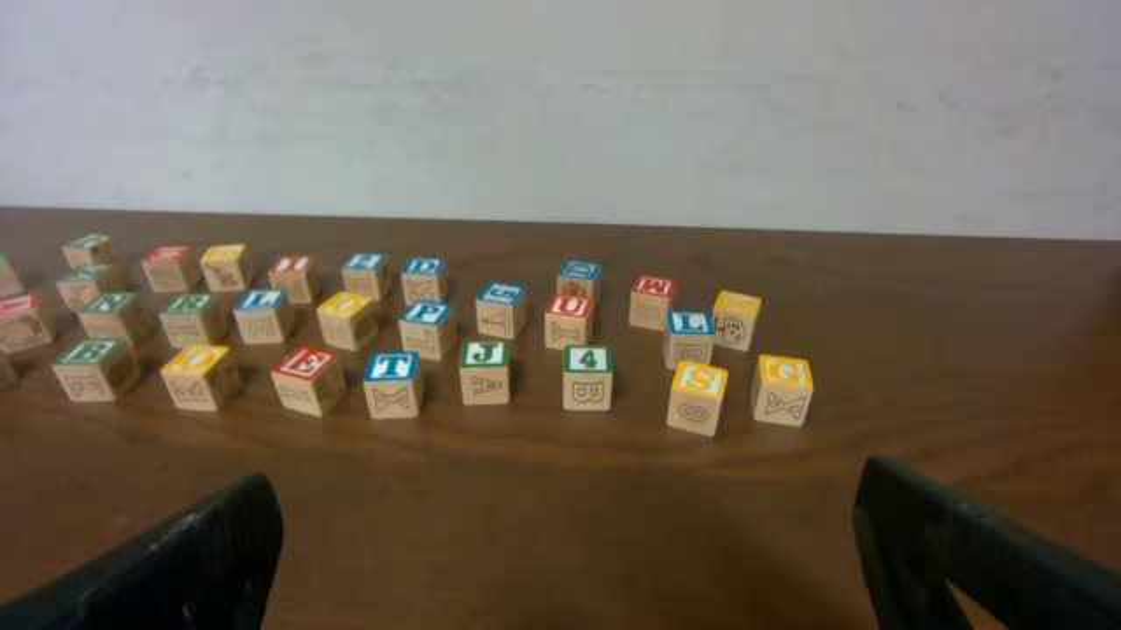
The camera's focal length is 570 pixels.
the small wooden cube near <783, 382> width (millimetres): 33
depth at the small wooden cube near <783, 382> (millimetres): 337
